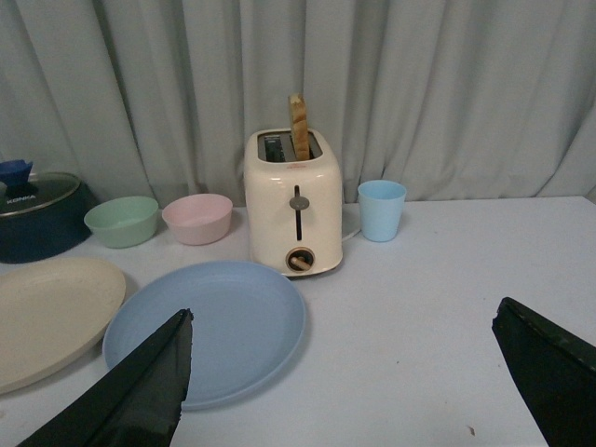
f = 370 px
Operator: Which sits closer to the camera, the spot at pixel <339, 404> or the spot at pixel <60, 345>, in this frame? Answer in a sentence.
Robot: In the depth comparison of the spot at pixel <339, 404> and the spot at pixel <60, 345>, the closer one is the spot at pixel <339, 404>.
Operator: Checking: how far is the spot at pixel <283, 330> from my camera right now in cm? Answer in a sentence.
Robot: The photo places the spot at pixel <283, 330> at a depth of 44.1 centimeters.
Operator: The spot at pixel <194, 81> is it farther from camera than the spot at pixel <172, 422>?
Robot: yes
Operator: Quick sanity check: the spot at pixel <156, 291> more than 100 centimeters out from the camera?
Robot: no
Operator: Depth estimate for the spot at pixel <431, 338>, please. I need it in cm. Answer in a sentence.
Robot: The distance between the camera and the spot at pixel <431, 338> comes out to 43.6 centimeters.
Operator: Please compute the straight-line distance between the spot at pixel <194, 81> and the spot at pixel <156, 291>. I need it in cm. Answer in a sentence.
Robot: A straight line from the spot at pixel <194, 81> to the spot at pixel <156, 291> would be 32.3 centimeters long.
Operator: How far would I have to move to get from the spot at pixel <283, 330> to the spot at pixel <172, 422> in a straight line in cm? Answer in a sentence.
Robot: A straight line from the spot at pixel <283, 330> to the spot at pixel <172, 422> would be 36.2 centimeters long.
